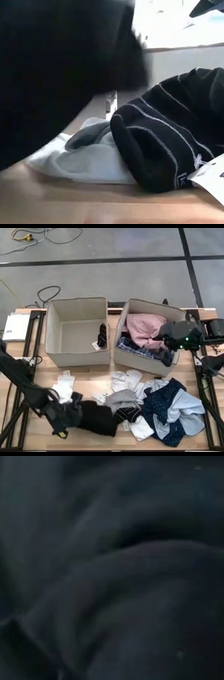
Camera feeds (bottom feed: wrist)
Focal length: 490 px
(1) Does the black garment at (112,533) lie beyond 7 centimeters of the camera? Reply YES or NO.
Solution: YES
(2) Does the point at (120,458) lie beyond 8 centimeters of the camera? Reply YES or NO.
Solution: YES
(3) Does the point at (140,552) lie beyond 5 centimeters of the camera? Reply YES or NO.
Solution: YES
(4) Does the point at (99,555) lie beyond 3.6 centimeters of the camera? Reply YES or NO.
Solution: YES
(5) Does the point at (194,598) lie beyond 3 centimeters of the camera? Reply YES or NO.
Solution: YES
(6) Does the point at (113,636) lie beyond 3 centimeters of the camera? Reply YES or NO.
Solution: YES
